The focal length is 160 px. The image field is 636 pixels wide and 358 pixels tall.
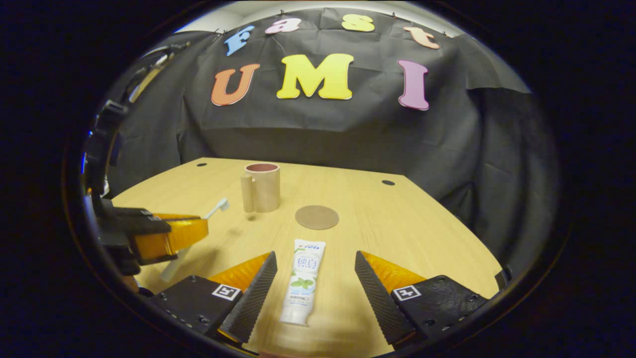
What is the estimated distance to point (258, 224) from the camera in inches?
11.22

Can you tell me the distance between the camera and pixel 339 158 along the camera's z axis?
702 millimetres

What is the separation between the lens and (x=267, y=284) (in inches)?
3.94

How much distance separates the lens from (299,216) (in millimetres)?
325

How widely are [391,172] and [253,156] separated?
67.1cm

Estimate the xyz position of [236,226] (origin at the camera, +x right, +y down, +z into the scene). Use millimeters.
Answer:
(-160, 96, 267)

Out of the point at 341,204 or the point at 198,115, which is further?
the point at 198,115

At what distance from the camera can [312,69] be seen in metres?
0.587

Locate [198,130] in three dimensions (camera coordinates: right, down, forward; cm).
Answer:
(-75.5, -37.5, 71.6)

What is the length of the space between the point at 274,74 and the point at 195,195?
2.409 ft

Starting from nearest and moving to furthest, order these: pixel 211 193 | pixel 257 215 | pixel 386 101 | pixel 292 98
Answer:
pixel 257 215
pixel 211 193
pixel 386 101
pixel 292 98

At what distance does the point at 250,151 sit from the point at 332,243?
658 mm

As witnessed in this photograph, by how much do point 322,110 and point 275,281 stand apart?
2.287 ft

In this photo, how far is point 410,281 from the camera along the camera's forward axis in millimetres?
75

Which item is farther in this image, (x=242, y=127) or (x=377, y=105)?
(x=242, y=127)

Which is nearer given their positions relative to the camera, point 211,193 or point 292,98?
point 211,193

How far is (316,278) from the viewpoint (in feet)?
0.589

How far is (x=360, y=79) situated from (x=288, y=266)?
806 millimetres

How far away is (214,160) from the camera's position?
2.318 ft

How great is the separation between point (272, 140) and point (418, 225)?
0.678 m

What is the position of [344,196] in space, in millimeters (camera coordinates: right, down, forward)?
(69, 43, 432)

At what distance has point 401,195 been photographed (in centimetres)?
46.4

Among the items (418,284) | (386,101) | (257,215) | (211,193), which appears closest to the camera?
(418,284)
